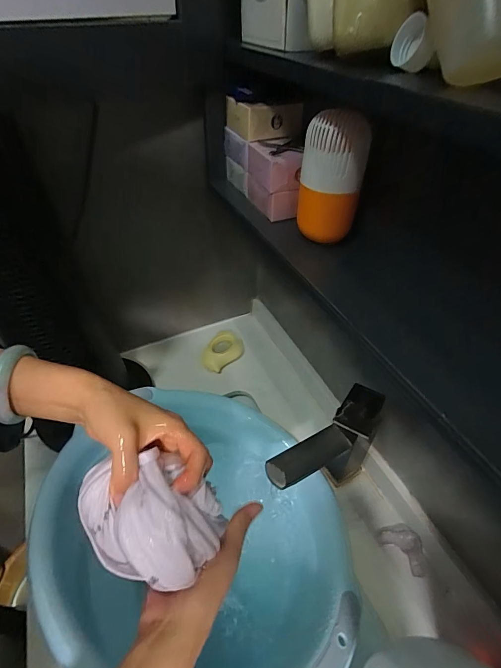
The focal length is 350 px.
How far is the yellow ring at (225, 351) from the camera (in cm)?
71.1
